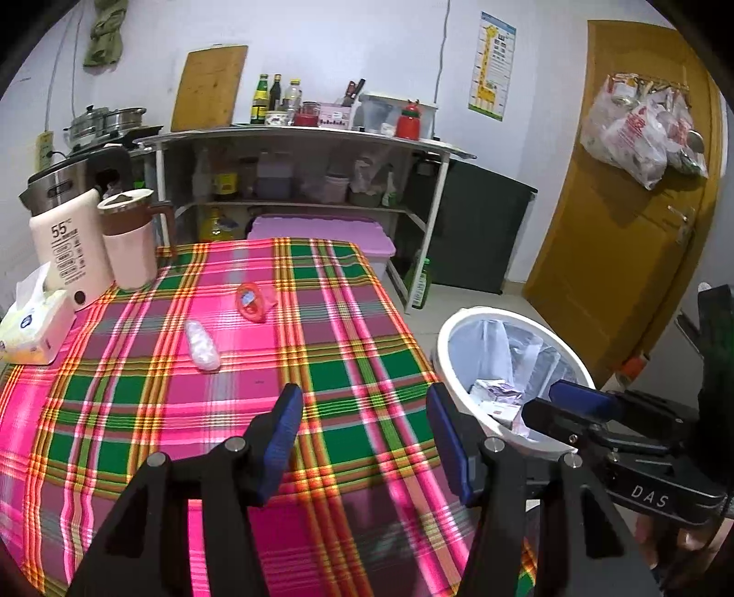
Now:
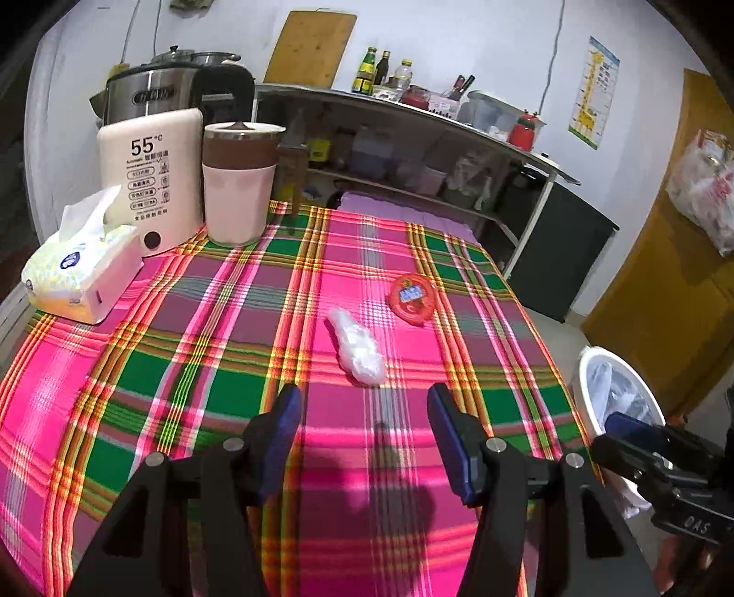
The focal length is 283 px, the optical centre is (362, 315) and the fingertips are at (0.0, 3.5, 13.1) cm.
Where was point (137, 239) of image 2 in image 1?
[69, 299]
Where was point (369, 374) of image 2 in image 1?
[202, 364]
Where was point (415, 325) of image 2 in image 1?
[258, 322]
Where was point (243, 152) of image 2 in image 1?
[126, 219]
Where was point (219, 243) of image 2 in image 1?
[125, 290]
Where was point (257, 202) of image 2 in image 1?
[143, 254]
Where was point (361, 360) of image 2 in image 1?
[197, 354]
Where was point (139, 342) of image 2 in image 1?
[75, 369]
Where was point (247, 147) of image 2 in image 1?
[128, 214]
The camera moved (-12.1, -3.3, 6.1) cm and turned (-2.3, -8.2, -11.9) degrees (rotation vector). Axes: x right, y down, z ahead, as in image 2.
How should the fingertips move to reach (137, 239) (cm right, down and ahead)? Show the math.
Match in image 1: (69, 299)
Lens distortion: too large to triangulate
Depth by eye ~ 20.9 cm
Right of the camera ~ -22.6 cm
Down from the camera ~ -7.6 cm
Offset = (right, down, depth) - fingertips = (-22.6, -7.6, 20.9) - (0.0, 3.5, 13.1) = (-22.6, -11.1, 7.8) cm
Between the fingers? no
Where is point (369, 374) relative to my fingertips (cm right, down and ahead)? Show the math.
Match in image 1: (202, 364)
Lens distortion: too large to triangulate
Depth by eye ~ 18.6 cm
Right of the camera = (x - centre x) * depth / focal length = (369 - 362) * 18.6 / 283 = 0.5 cm
Down from the camera = (y - centre y) * depth / focal length = (374 - 315) * 18.6 / 283 = 3.9 cm
Offset = (right, down, depth) - fingertips = (0.5, 3.9, 18.6) - (0.0, 3.5, 13.1) = (0.5, 0.4, 5.5) cm
Between the fingers? no
